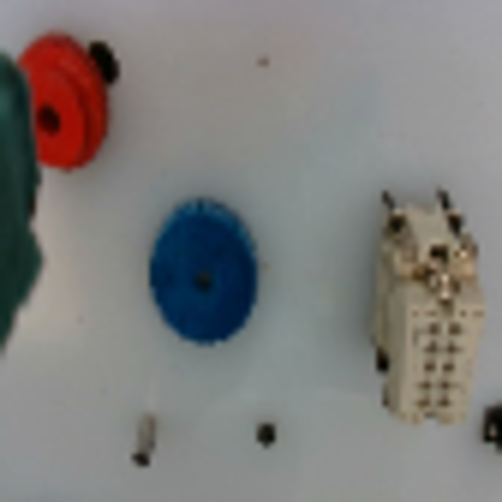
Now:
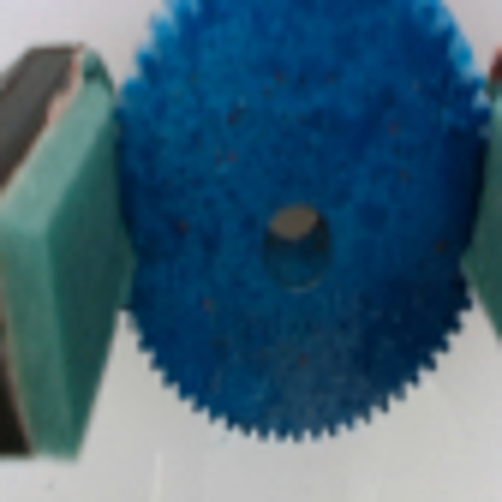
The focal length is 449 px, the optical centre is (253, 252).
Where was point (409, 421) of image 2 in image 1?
out of view
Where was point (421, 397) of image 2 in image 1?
out of view
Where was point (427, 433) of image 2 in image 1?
out of view
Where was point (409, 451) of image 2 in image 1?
out of view
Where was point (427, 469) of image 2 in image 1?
out of view
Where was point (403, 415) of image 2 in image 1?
out of view
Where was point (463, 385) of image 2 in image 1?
out of view
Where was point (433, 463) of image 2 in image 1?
out of view
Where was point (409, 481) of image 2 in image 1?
out of view
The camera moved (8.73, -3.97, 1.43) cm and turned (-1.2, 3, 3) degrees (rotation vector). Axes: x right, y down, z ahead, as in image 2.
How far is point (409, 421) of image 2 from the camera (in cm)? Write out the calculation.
Same point in image 1: out of view, so can't triangulate
Estimated depth ≈ 30.6 cm
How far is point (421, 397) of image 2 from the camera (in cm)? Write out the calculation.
Same point in image 1: out of view, so can't triangulate
Estimated depth ≈ 30.2 cm
